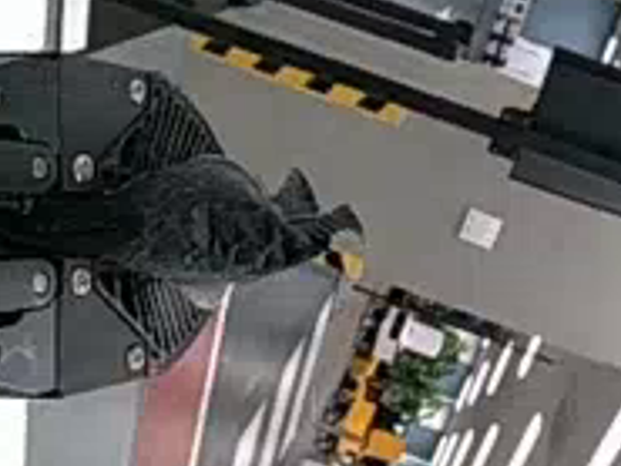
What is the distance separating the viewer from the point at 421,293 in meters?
2.643

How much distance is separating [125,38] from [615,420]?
4.270 metres

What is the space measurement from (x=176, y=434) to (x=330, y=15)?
2.710m

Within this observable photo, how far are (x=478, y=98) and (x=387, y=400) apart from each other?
26.122 feet

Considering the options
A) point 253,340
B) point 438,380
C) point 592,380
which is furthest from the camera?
point 438,380

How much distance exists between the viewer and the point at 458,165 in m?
2.412

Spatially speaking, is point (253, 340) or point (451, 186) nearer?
point (451, 186)

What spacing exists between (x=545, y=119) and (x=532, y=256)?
0.992 m

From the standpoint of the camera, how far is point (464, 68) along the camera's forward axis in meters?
2.823

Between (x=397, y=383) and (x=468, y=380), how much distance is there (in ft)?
3.195

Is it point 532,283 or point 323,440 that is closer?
point 532,283

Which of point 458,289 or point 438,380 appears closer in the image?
point 458,289

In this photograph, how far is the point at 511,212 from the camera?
2415 millimetres

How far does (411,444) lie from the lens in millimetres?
10189

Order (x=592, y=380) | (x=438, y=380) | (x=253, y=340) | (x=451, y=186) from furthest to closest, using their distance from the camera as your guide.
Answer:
1. (x=438, y=380)
2. (x=592, y=380)
3. (x=253, y=340)
4. (x=451, y=186)

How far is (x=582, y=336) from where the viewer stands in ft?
8.223

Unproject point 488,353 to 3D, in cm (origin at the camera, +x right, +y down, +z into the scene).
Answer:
(236.4, 161.4, 942.6)

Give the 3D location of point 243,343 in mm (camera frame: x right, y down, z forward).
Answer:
(-398, 702, 4779)

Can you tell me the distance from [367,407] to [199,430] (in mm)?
5643

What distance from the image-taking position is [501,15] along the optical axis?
1165.3 centimetres

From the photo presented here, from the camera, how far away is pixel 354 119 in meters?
2.470

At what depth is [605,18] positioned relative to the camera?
1117.6 cm

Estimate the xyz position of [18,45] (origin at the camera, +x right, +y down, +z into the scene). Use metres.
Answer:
(-0.219, -0.145, 0.608)
